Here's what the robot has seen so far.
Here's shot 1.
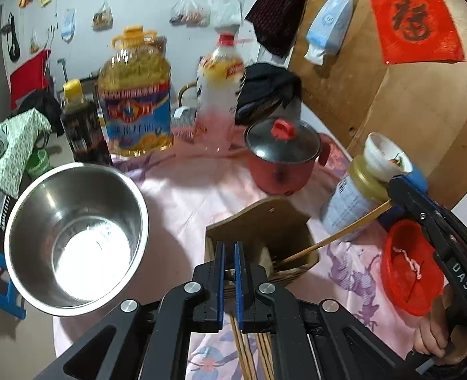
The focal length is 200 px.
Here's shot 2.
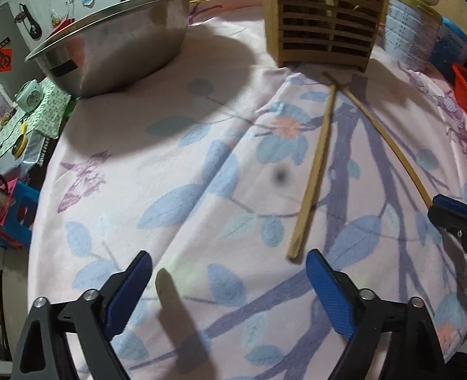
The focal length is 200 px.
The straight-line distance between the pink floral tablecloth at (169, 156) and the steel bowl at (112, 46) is 14.9 cm.
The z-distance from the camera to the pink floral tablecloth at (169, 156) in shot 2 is 16.1 cm.
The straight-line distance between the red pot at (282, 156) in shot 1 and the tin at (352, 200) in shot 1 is 17.1 cm.
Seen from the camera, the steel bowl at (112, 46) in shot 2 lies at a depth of 14.8 cm.
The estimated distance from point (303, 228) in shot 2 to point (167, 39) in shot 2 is 26.4 cm.
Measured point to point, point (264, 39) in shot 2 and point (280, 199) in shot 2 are 29.2 cm apart.
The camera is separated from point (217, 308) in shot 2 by 10.5 cm.
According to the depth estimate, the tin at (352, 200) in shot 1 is 36.7 cm from the camera.
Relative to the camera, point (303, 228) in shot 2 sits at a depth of 12.5 cm.
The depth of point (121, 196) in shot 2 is 14.7 cm.
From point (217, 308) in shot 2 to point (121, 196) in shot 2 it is 11.2 cm.
